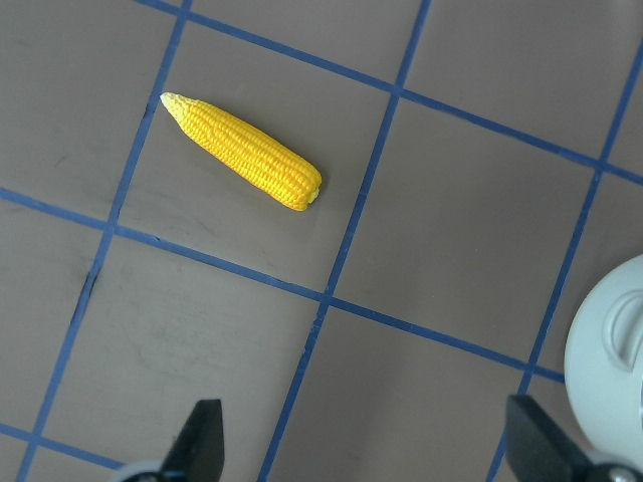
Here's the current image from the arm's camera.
Measured from the fingertips, the corn is 33.2 cm away.
